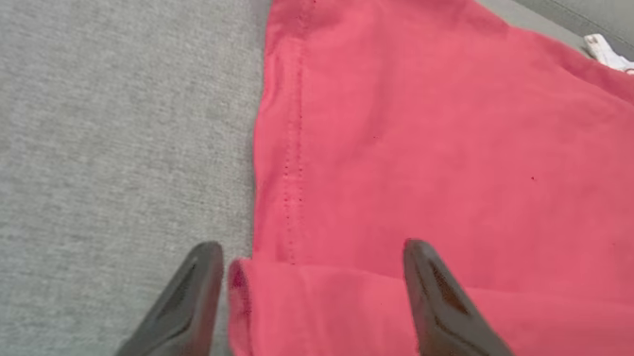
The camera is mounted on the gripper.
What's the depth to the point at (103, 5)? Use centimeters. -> 15.9 cm
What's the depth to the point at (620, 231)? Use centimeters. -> 21.2 cm
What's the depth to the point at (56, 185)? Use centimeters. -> 11.8 cm
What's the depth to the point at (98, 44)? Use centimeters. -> 14.8 cm
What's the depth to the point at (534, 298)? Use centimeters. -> 15.7 cm
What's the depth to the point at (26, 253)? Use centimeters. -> 10.6 cm
